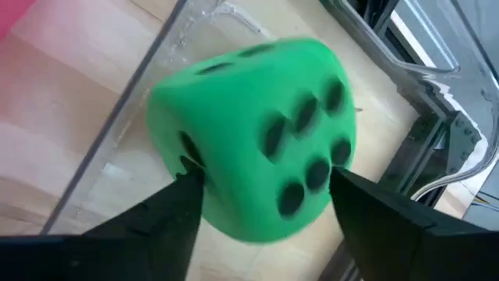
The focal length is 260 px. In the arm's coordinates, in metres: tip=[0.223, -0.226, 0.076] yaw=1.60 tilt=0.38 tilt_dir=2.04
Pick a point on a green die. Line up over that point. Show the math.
Green die: pixel (253, 172)
Spot straight below the gripper: (273, 182)
Error right in the image ≈ -0.014 m
Error up in the image ≈ 0.010 m
Image right, in the arm's axes = (cos(yaw), sin(yaw)) = (cos(1.60), sin(1.60)) = (-0.029, 1.000)
Image up, in the arm's axes = (-sin(yaw), cos(yaw)) = (-1.000, -0.029)
Move = error right · image right + error up · image up = -0.014 · (-0.029, 1.000) + 0.010 · (-1.000, -0.029) = (-0.010, -0.014) m
New position = tip + move = (0.223, -0.226) + (-0.010, -0.014) = (0.213, -0.240) m
Distance to move = √((-0.010)² + (-0.014)²) = 0.017 m
Lined up before moving (within 0.02 m)? 0.017 < 0.02, so yes
